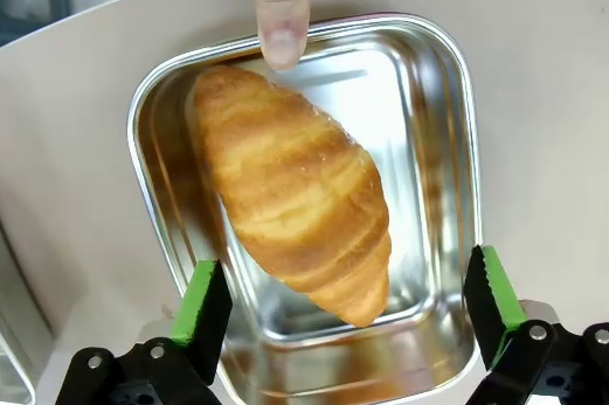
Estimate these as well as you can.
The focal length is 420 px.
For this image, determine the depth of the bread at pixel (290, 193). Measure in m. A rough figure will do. Maybe 0.17 m.
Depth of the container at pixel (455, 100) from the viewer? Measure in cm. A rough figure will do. Approximately 16 cm.
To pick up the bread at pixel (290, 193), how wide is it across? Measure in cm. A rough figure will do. roughly 6 cm
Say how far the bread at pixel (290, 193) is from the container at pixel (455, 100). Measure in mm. Estimated: 73 mm.
